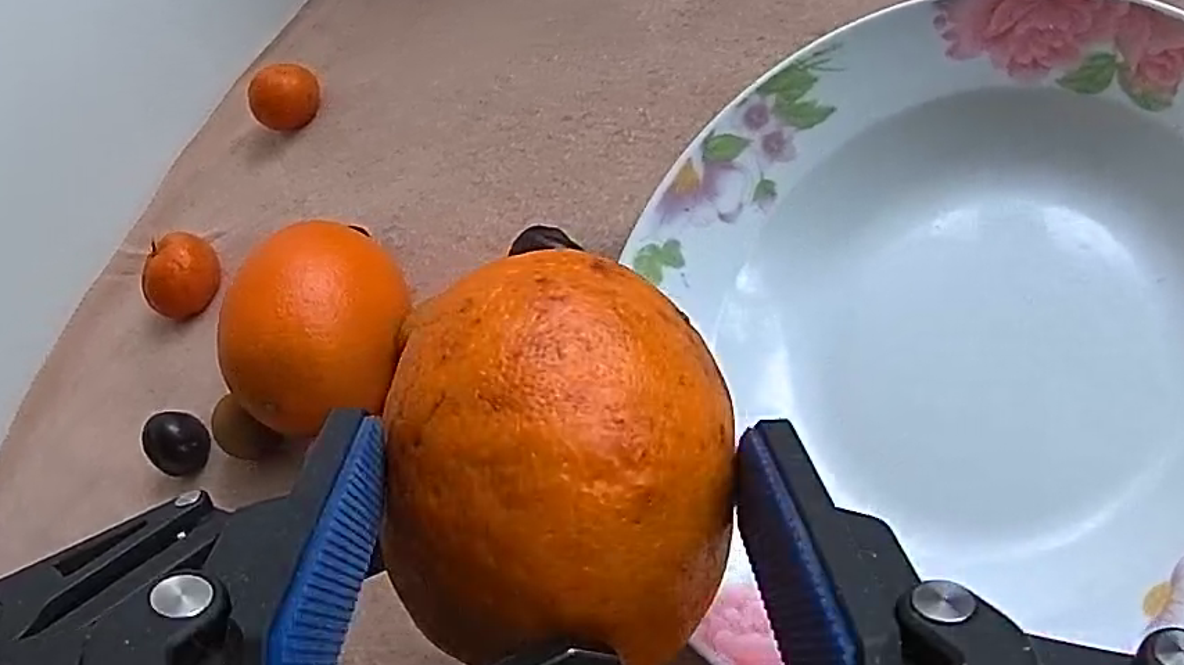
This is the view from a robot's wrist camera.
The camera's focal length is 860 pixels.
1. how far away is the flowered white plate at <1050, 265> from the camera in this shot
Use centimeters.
The flowered white plate at <1050, 265> sits about 17.6 cm away.
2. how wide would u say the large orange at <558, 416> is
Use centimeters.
4.8 cm, roughly.
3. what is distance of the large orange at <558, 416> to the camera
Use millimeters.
Approximately 107 mm.
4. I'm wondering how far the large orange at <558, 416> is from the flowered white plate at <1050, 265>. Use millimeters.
I'd say 135 mm.
